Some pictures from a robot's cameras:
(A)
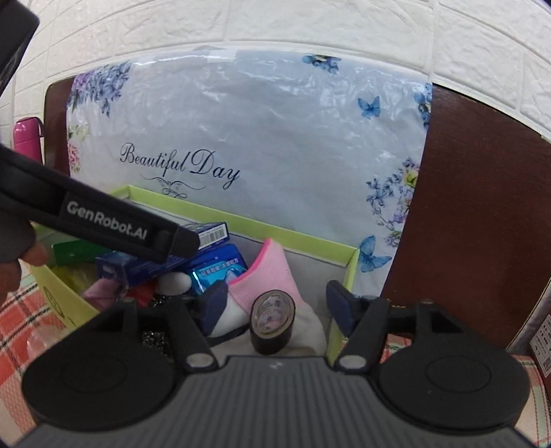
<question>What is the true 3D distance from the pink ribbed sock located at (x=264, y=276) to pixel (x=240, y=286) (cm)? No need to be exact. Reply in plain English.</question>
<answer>Estimated: 2 cm.</answer>
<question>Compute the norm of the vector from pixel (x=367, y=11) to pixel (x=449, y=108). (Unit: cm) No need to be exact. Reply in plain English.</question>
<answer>Close to 11 cm.</answer>
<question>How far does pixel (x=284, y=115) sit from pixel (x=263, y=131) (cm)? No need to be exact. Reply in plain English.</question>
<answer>Just about 2 cm.</answer>
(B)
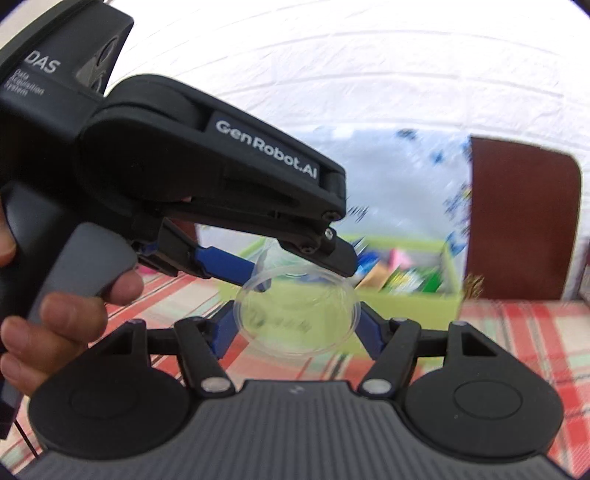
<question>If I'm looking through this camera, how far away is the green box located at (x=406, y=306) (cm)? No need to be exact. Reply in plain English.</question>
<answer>Around 22 cm.</answer>
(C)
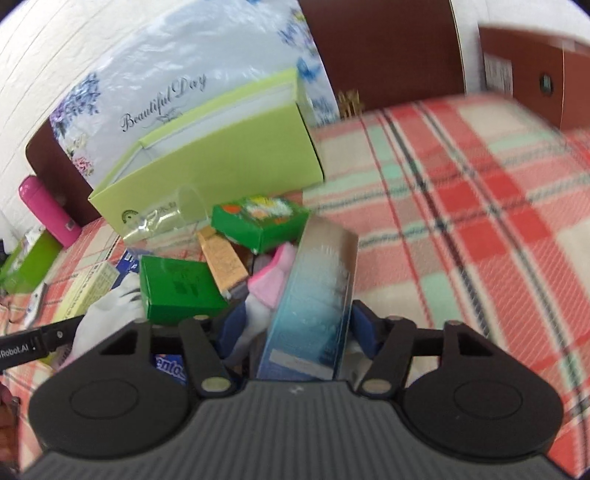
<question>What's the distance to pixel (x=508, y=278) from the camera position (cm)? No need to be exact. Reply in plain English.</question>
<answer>14 cm, roughly.</answer>
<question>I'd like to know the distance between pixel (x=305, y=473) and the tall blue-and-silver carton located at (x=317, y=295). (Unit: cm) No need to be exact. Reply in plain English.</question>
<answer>Estimated: 9 cm.</answer>
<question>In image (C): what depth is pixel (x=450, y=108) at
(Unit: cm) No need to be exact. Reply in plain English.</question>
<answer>Maybe 29 cm.</answer>
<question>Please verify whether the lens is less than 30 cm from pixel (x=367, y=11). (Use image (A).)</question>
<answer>Yes</answer>
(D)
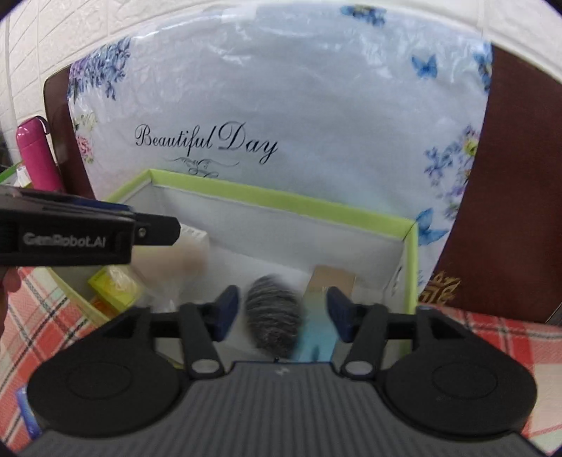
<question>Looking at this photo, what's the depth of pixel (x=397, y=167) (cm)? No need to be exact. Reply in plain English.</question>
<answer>Roughly 18 cm from the viewpoint.</answer>
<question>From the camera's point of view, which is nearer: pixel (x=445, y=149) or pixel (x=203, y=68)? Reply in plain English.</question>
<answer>It's pixel (x=445, y=149).</answer>
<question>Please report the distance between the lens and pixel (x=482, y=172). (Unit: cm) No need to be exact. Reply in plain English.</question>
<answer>Maybe 15 cm.</answer>
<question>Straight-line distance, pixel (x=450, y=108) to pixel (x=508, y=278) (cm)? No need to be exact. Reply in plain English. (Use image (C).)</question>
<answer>roughly 25 cm</answer>
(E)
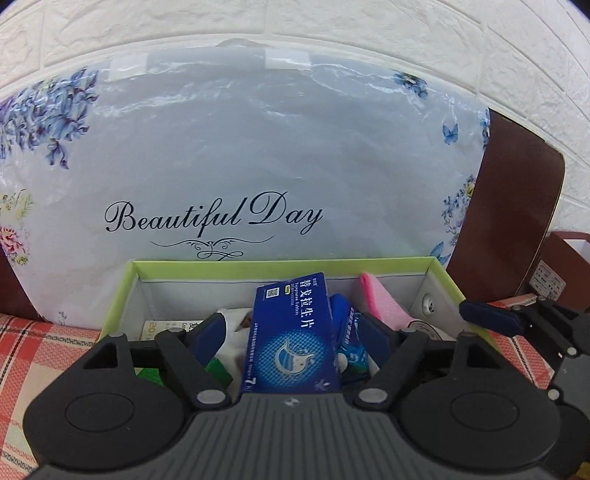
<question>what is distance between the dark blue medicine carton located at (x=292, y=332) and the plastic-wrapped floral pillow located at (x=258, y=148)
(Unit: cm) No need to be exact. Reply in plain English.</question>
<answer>It comes to 12 cm.</answer>
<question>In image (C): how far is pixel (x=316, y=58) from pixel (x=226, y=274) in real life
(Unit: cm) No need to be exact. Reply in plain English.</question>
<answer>approx 30 cm</answer>
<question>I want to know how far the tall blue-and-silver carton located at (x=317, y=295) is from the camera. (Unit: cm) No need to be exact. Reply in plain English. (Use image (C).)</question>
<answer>Looks like 12 cm.</answer>
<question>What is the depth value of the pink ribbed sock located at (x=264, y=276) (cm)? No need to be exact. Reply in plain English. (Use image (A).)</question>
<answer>The pink ribbed sock located at (x=264, y=276) sits about 20 cm away.</answer>
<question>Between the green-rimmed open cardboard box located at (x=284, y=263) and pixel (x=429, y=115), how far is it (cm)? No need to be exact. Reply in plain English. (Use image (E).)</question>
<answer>Somewhere around 17 cm.</answer>
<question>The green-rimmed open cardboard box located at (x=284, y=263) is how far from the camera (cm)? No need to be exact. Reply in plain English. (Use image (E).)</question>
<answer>The green-rimmed open cardboard box located at (x=284, y=263) sits about 22 cm away.</answer>
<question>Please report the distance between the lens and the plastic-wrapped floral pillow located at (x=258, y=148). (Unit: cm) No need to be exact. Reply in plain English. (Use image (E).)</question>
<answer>That's 17 cm.</answer>
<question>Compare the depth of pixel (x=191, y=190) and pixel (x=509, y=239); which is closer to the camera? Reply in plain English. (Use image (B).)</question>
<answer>Going with pixel (x=191, y=190).</answer>
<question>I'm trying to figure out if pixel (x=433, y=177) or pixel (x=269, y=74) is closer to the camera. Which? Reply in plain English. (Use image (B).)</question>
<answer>Pixel (x=433, y=177) is in front.</answer>
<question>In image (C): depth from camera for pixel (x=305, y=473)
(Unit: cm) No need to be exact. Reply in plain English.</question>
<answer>Roughly 3 cm.</answer>
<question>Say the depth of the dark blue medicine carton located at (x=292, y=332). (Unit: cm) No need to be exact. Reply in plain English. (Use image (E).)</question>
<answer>Depth: 17 cm.</answer>
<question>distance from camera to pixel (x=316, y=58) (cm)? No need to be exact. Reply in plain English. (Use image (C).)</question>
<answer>Roughly 31 cm.</answer>
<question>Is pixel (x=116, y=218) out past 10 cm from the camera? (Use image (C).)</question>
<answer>Yes</answer>
